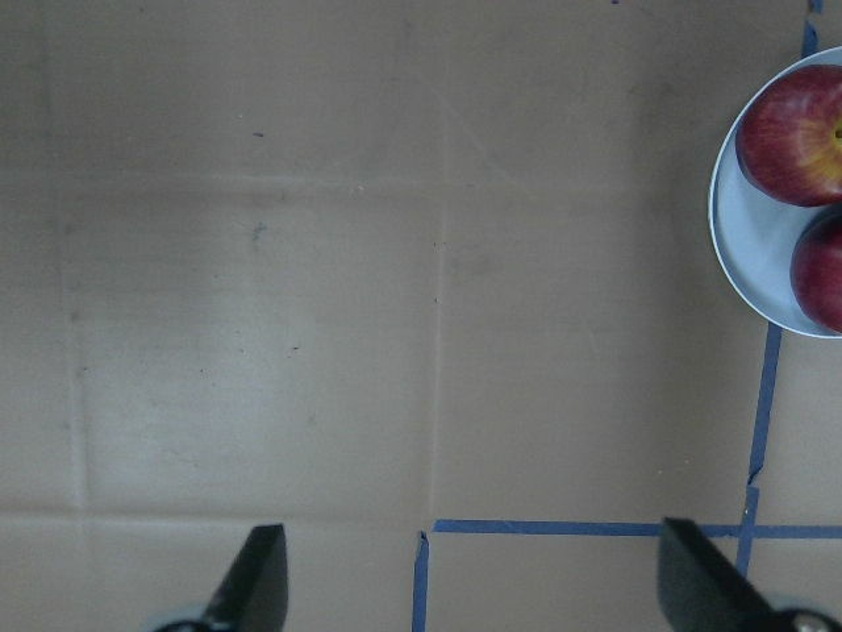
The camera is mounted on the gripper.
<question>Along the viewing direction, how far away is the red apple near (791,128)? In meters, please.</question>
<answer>It's 0.334 meters away.</answer>
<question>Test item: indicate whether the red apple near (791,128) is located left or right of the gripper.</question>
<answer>right</answer>
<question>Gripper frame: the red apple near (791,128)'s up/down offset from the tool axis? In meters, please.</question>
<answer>Around 0.140 meters up, I think.</answer>
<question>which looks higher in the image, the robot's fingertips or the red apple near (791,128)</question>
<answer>In the image, the red apple near (791,128) appears higher than the robot's fingertips.</answer>
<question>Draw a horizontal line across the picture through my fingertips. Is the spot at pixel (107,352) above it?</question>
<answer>Yes.</answer>
